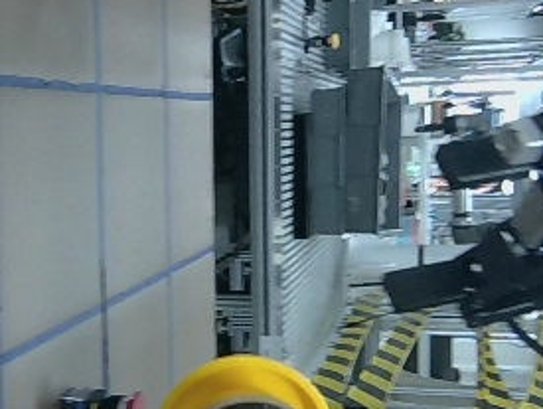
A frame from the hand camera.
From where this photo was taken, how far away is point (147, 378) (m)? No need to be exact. about 1.14 meters
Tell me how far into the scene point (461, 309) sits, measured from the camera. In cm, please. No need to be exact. about 46 centimeters
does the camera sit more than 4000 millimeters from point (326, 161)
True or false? false
